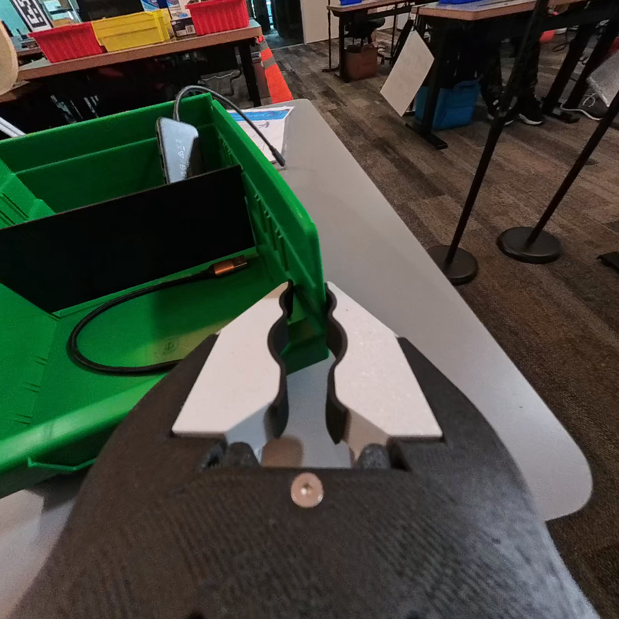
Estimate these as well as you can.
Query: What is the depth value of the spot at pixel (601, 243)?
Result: Estimated at 120.0cm.
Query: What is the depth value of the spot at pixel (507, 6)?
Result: Estimated at 131.0cm.
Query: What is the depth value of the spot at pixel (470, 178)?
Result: Estimated at 166.7cm.
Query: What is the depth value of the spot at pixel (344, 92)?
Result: Estimated at 318.8cm.
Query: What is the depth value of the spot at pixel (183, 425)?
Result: Estimated at 6.5cm.
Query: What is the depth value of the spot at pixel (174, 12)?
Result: Estimated at 151.1cm.
